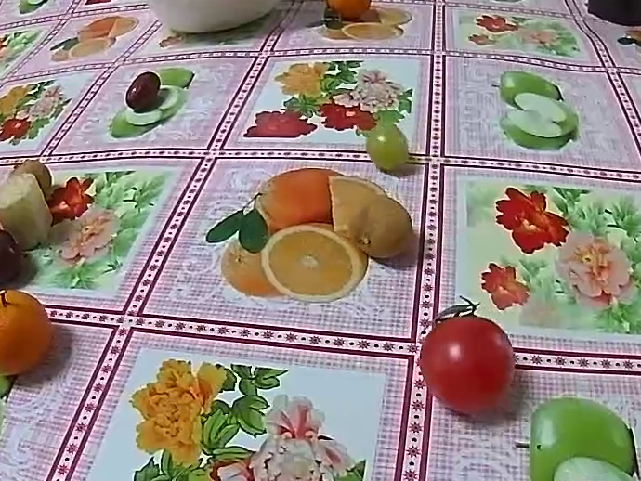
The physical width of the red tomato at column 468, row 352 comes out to 3.3 cm.
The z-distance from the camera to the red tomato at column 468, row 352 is 18.2 cm.
